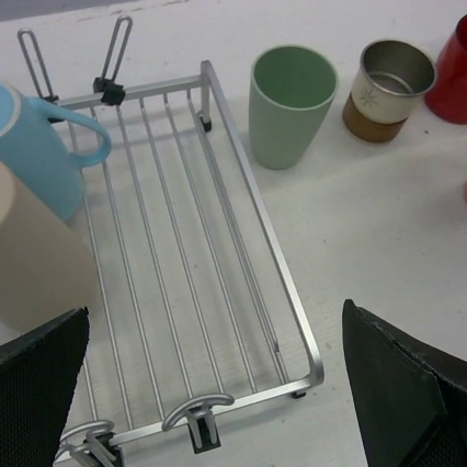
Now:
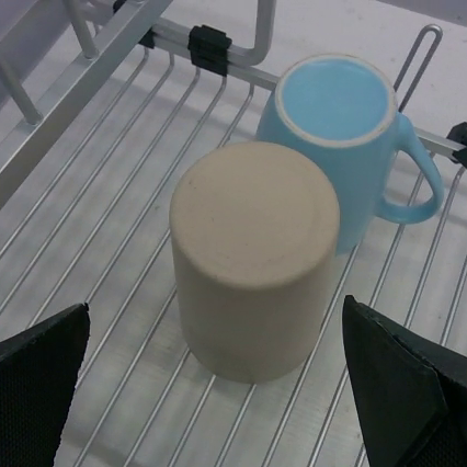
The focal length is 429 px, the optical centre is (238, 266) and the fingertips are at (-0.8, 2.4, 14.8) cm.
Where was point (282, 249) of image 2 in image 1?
out of view
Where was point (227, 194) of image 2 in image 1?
out of view
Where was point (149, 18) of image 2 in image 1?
out of view
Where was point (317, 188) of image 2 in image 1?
out of view
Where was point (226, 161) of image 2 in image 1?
out of view
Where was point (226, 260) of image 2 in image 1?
out of view
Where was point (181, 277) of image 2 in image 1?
out of view
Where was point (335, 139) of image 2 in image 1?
out of view
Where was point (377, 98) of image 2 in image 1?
[3, 95]
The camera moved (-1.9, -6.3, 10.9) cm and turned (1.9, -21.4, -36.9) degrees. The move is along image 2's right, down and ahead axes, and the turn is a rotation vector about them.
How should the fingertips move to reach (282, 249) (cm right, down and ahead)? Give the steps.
In image 1: out of view, so can't triangulate
Depth by eye ~ 14.6 cm
Right of the camera = (x - centre x) * depth / focal length = (282 - 238) * 14.6 / 429 = 1.5 cm
Down from the camera = (y - centre y) * depth / focal length = (249 - 266) * 14.6 / 429 = -0.6 cm
Offset = (right, down, depth) - fingertips = (1.5, -0.6, 14.6) - (-0.8, 2.4, 14.8) = (2.3, -3.0, -0.2) cm
Between the fingers? no
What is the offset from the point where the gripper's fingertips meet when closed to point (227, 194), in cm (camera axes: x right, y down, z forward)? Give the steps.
In image 1: out of view, so can't triangulate
Depth by eye ~ 15.4 cm
Right of the camera = (x - centre x) * depth / focal length = (227 - 238) * 15.4 / 429 = -0.4 cm
Down from the camera = (y - centre y) * depth / focal length = (194 - 266) * 15.4 / 429 = -2.6 cm
Offset = (right, down, depth) - fingertips = (-0.4, -2.6, 15.4) - (-0.8, 2.4, 14.8) = (0.4, -5.0, 0.6) cm
Between the fingers? no
